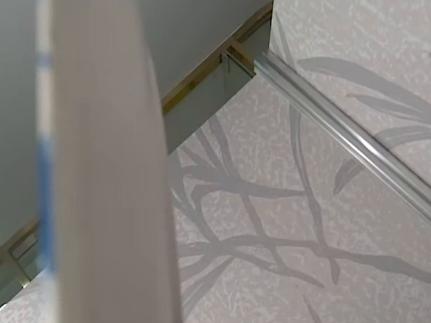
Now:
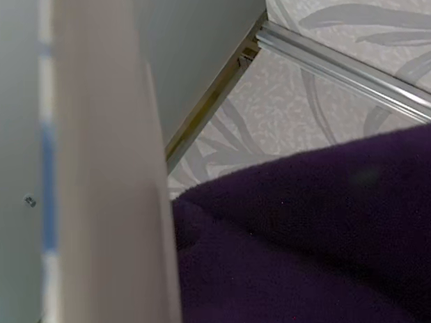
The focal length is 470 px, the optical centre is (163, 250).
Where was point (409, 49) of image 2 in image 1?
[393, 118]
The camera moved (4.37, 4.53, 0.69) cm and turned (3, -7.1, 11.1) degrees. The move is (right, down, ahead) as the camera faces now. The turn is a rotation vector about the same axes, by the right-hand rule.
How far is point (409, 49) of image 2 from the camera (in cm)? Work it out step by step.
Same point in image 1: (393, 118)
Lens distortion: small, but non-square pixels can throw off triangulation
Depth ~ 66.9 cm
